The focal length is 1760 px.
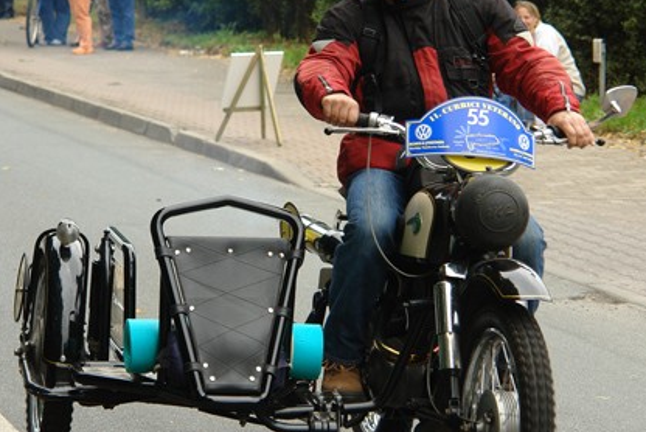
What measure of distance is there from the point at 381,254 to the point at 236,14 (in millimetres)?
21600

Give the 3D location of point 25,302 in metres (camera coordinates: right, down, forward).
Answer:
(-1.03, 0.30, 6.09)

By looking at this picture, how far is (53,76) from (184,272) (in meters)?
16.5

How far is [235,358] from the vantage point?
529 centimetres

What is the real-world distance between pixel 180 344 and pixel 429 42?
1.30 meters

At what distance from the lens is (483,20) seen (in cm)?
581

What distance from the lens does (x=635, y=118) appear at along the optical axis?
1695 centimetres

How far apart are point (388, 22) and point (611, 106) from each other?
81cm

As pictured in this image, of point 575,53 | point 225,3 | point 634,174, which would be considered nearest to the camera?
point 634,174

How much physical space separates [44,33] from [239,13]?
2.95 meters

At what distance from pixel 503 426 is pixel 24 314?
6.23ft

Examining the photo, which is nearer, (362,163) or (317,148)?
(362,163)

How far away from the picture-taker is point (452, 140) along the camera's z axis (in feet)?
16.8

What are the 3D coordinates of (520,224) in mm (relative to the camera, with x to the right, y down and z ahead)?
(574, 25, 5096)

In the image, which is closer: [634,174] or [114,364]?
[114,364]

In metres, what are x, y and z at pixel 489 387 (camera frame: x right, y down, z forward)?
(0.50, 0.51, 5.21)

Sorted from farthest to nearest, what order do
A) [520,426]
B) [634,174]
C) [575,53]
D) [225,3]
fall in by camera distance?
[225,3], [575,53], [634,174], [520,426]

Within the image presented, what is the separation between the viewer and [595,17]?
1825 centimetres

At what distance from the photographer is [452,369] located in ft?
17.1

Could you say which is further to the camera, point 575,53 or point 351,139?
point 575,53

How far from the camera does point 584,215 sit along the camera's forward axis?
12.7 meters

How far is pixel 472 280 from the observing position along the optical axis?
521cm

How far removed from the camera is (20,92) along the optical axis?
68.0 ft
